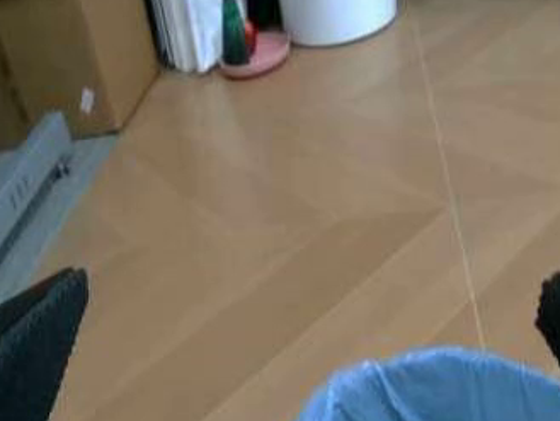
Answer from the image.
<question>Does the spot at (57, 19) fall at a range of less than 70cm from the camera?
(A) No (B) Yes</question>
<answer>(A) No</answer>
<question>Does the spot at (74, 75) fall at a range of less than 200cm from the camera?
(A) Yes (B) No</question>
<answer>(A) Yes</answer>
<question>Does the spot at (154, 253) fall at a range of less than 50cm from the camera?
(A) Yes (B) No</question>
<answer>(B) No</answer>
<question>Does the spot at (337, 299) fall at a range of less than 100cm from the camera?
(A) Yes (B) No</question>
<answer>(A) Yes</answer>
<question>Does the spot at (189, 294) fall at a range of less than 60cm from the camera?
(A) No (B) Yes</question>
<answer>(A) No</answer>
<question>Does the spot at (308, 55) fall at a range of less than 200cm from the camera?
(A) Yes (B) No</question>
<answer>(A) Yes</answer>
